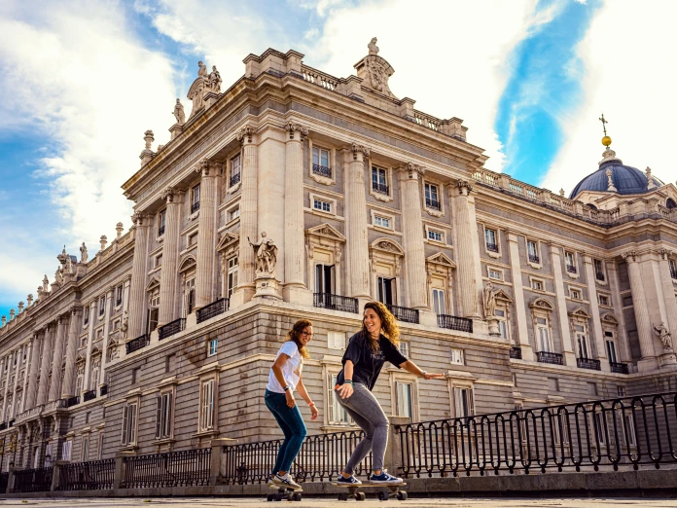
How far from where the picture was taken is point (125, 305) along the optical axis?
154ft

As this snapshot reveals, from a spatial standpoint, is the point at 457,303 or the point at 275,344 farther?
the point at 457,303

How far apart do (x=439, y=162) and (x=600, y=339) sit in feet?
58.7

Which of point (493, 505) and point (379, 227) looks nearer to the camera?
point (493, 505)

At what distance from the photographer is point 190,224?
33578mm

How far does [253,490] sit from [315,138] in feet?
62.0

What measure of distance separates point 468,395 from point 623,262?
21.7 meters

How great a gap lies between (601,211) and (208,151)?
29.1 meters

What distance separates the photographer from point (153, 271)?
3623 centimetres

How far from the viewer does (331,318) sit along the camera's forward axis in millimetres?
27598

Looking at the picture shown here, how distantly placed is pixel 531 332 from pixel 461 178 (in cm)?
1132

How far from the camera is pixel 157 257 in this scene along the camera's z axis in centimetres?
3629

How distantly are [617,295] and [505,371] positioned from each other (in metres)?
17.1

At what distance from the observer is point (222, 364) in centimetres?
2725

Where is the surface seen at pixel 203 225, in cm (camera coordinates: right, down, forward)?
(-617, -131, 3160)

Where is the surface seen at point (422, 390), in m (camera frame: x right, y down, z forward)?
(3.56, 5.79, 29.12)

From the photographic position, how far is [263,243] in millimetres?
26548

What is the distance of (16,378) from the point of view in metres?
64.9

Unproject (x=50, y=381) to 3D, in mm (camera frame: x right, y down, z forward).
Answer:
(-23424, 10309, 56190)

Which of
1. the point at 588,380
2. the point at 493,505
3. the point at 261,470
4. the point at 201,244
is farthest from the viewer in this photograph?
the point at 588,380

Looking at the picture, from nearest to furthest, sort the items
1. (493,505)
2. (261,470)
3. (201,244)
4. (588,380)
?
(493,505) → (261,470) → (201,244) → (588,380)

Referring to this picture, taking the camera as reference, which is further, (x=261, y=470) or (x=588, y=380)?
(x=588, y=380)

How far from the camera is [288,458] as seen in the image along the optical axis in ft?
30.6
